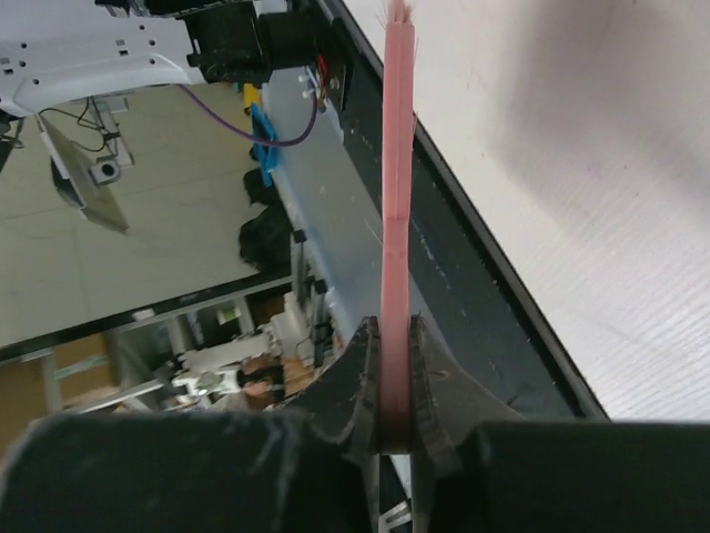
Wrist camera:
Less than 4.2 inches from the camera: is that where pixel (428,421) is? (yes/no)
Yes
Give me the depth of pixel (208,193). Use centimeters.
327.0 centimeters
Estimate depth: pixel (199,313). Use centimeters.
302.0 centimeters
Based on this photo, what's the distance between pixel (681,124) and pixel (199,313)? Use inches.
120.1 inches
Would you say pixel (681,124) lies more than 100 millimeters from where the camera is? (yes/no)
Yes
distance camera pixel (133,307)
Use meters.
2.945 meters
